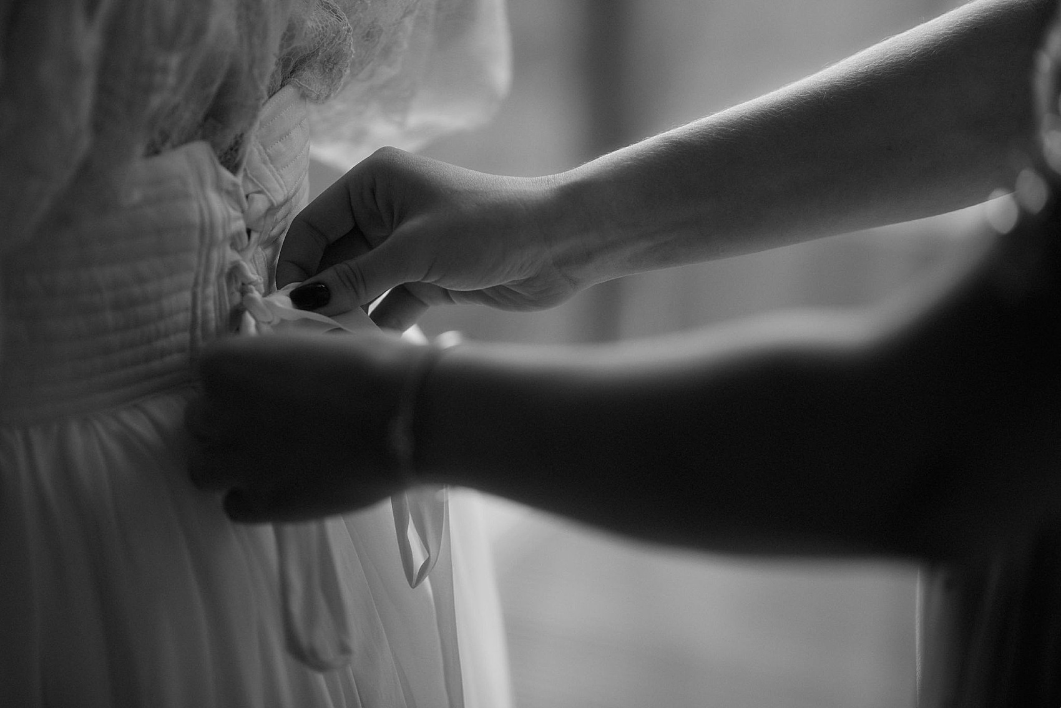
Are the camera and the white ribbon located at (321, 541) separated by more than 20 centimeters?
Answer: Yes.
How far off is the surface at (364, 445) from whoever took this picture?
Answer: Approximately 45.8 centimeters.
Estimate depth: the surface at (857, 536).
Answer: Approximately 40.8 centimeters.
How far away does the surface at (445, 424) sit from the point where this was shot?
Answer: Approximately 44.7 centimeters.
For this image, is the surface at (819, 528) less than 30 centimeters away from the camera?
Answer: No.
